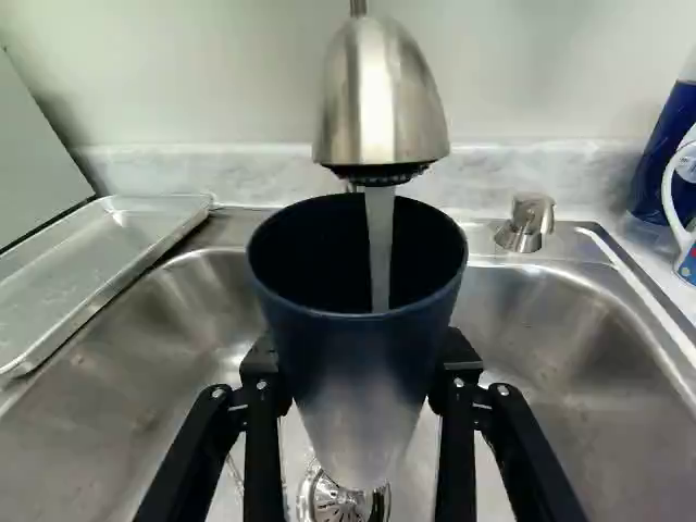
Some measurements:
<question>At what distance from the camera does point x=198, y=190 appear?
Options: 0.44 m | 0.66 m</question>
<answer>0.44 m</answer>
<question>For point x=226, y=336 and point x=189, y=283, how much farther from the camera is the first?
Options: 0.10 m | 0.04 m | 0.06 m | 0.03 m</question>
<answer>0.06 m</answer>
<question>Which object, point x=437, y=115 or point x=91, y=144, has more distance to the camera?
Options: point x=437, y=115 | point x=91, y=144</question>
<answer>point x=91, y=144</answer>
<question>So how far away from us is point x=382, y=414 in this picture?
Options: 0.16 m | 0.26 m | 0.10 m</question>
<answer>0.10 m</answer>
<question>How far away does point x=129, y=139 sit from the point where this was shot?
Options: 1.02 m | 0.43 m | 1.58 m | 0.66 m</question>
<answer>0.43 m</answer>
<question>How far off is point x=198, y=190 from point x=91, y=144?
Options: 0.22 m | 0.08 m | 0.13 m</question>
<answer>0.22 m</answer>
